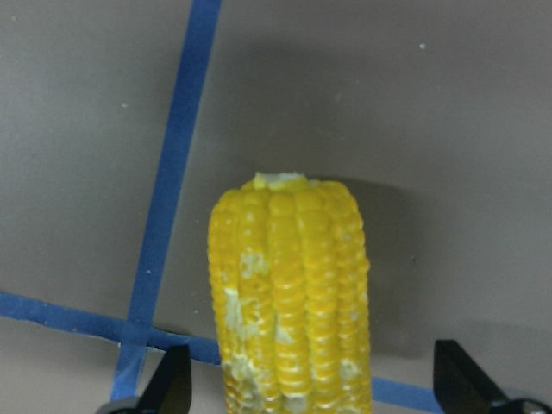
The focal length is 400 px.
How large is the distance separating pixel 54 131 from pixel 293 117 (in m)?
0.090

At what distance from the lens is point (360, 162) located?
15.1 cm

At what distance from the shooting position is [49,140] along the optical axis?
150 millimetres

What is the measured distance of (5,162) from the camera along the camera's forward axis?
0.151 m

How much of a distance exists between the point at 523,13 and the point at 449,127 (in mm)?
47

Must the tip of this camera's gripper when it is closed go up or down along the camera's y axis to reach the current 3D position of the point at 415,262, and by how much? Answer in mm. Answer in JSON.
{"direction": "up", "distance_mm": 36}

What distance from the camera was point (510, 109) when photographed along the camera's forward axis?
0.148m

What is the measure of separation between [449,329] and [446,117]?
0.083 meters

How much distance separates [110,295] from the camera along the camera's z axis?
158mm

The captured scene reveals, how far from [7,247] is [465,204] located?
0.178 m

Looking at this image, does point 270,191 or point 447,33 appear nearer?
point 270,191

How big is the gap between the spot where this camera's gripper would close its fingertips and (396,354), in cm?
3.5

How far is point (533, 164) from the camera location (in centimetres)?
15.1

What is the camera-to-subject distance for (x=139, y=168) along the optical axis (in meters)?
0.152

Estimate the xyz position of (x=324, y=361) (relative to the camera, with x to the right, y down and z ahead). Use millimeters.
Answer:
(13, 42, 111)

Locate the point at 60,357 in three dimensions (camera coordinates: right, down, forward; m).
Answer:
(-0.088, 0.060, 0.162)

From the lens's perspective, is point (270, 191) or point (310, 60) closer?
point (270, 191)

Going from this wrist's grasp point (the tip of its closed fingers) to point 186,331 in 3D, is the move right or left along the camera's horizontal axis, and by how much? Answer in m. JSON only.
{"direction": "left", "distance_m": 0.049}

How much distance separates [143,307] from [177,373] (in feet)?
0.133

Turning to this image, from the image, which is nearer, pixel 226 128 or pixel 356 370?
pixel 356 370

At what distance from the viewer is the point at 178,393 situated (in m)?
0.129

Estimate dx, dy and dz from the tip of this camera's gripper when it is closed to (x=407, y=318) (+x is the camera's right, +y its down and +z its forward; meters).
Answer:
(0.039, -0.013, -0.001)

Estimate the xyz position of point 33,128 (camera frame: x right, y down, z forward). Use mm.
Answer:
(-92, -30, 149)

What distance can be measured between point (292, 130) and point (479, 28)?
7.7 cm

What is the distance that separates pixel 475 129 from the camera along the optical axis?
5.88 inches
